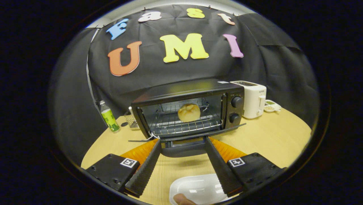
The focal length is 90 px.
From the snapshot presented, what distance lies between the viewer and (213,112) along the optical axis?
0.343 metres

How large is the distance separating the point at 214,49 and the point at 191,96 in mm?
648

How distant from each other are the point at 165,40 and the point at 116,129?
771 mm

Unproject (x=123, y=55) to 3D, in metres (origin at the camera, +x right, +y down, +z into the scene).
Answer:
(-0.482, -0.436, 0.501)

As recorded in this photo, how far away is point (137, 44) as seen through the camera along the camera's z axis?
0.497m

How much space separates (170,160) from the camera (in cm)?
22.3

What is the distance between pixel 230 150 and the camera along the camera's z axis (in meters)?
0.090

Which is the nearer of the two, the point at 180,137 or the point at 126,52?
the point at 180,137

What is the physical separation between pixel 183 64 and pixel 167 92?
43.5 cm

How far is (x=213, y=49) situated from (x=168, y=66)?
0.392m

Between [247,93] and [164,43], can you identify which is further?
[164,43]

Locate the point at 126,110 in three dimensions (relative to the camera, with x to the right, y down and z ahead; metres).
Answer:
(-0.469, 0.057, 0.635)

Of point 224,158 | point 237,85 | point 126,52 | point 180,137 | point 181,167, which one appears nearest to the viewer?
point 224,158

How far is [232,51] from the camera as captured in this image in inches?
23.34

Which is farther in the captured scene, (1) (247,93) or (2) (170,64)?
(2) (170,64)

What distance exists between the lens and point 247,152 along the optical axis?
184 mm

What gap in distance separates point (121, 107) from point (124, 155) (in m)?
0.705

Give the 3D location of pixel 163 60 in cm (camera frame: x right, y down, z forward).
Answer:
(-14.7, -34.9, 57.3)

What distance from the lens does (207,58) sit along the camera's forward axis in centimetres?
60.3

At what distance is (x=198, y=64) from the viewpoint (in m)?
0.610

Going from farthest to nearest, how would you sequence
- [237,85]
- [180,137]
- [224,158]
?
[180,137], [237,85], [224,158]

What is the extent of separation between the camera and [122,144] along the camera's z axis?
0.290 metres

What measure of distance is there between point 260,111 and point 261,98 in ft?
0.252
